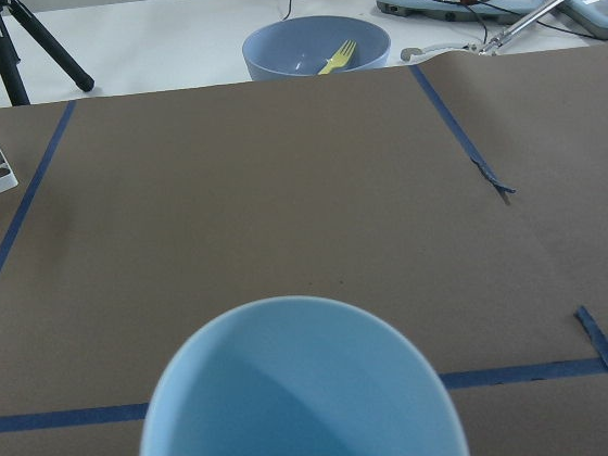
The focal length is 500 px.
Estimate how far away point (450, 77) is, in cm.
55.2
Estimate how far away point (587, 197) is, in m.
0.396
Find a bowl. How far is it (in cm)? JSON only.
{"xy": [293, 47], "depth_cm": 73.6}
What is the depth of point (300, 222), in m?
0.401
